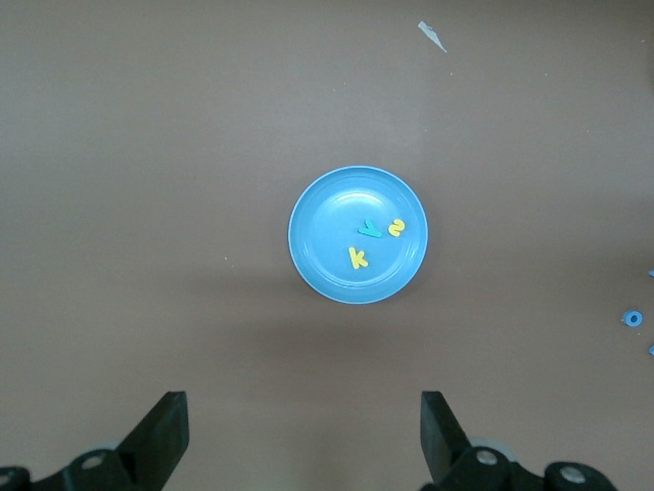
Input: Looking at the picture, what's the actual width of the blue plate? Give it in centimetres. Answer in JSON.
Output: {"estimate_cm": 19.7}
